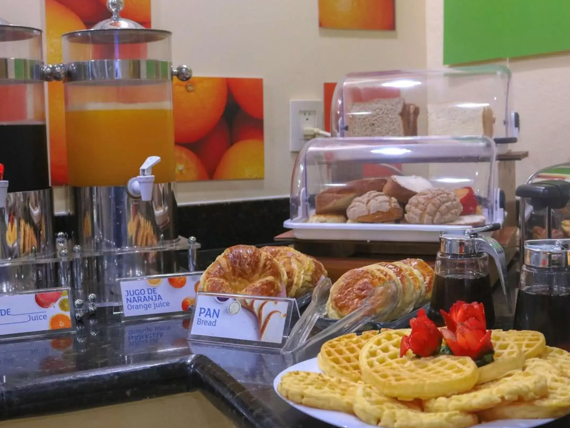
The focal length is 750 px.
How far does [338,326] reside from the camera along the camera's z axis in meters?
1.07

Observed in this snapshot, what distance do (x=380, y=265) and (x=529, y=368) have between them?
44 cm

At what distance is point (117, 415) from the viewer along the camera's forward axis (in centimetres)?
102

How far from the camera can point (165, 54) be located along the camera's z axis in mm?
1370

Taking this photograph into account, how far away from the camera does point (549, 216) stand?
4.00 ft

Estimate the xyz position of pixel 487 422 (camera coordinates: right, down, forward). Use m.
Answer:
(0.20, 0.20, 0.73)

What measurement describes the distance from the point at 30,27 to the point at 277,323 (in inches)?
27.3

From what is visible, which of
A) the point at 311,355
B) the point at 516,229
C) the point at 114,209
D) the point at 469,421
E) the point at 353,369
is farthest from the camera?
the point at 516,229

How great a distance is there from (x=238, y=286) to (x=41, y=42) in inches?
21.2

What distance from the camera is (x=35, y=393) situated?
95cm

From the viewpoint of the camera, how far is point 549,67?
1.65 meters

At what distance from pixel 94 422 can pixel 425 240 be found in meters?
0.66

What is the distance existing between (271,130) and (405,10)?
1.63 feet

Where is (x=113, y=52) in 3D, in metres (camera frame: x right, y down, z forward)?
(-0.30, -0.28, 1.31)

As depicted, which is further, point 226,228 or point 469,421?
point 226,228

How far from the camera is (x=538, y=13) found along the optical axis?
163 centimetres

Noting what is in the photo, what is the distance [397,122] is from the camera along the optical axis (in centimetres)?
168

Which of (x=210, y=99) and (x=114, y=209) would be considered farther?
(x=210, y=99)

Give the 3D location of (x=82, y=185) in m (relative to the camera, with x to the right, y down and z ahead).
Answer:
(-0.35, -0.05, 1.31)

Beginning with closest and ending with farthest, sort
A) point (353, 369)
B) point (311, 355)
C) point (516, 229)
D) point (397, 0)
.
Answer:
point (353, 369), point (311, 355), point (516, 229), point (397, 0)

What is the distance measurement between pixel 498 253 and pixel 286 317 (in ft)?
1.05

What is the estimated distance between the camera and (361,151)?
1559 millimetres

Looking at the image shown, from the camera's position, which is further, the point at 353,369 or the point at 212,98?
the point at 212,98
